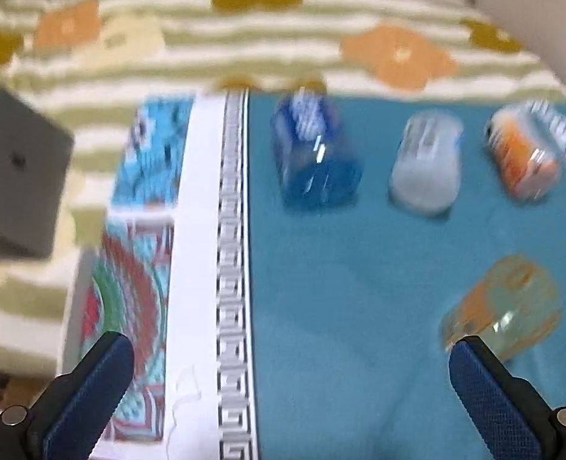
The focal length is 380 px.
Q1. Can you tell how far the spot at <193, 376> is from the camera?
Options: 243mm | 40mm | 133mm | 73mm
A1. 243mm

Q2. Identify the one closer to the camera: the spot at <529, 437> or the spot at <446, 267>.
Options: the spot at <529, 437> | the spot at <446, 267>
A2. the spot at <529, 437>

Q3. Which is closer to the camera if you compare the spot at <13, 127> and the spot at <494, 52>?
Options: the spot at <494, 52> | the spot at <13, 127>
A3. the spot at <13, 127>

